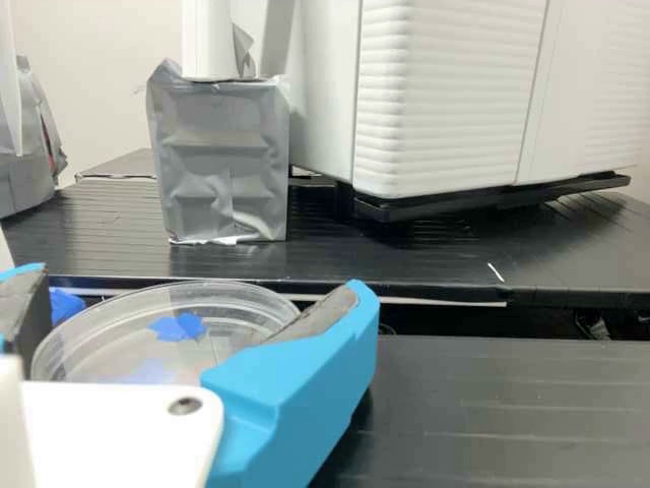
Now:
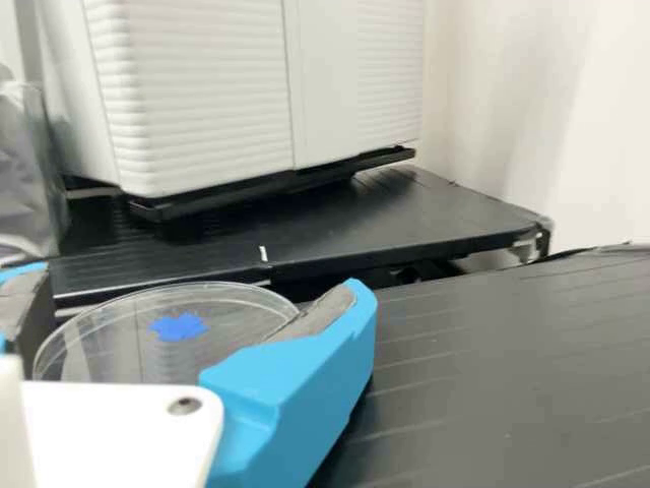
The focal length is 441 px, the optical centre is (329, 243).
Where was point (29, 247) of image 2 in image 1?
[265, 229]
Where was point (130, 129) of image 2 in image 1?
[381, 130]
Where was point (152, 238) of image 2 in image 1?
[365, 236]
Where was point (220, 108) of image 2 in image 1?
[465, 115]
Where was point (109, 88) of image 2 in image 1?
[369, 89]
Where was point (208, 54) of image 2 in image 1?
[469, 60]
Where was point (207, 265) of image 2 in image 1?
[438, 275]
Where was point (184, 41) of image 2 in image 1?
[451, 45]
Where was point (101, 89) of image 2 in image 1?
[358, 89]
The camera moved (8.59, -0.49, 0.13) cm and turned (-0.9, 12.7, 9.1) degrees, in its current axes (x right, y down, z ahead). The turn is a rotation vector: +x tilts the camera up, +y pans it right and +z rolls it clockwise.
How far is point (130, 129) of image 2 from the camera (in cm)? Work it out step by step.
Match in image 1: (381, 130)
Lens distortion: small
Without the rotation = (381, 130) rotated by (0.9, -12.7, -9.1) degrees = (264, 123)
Shift in x = 264 - 130 = 134 px
Pixels from centre = 264 - 329 = -65 px
Depth = (focal length * move right - pixels from centre * move ahead) / shift = (441 * 8.59 - (-65) * 0.13) / 134 = (3788.19 - (-8.45)) / 134 = 3796.64 / 134 = 28.3 cm
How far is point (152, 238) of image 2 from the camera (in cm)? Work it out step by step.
Match in image 1: (365, 236)
Lens distortion: small
Without the rotation = (365, 236) rotated by (0.9, -12.7, -9.1) degrees = (265, 231)
Shift in x = 265 - 152 = 113 px
Pixels from centre = 265 - 329 = -64 px
Depth = (focal length * move right - pixels from centre * move ahead) / shift = (441 * 8.59 - (-64) * 0.13) / 113 = (3788.19 - (-8.32)) / 113 = 3796.51 / 113 = 33.6 cm
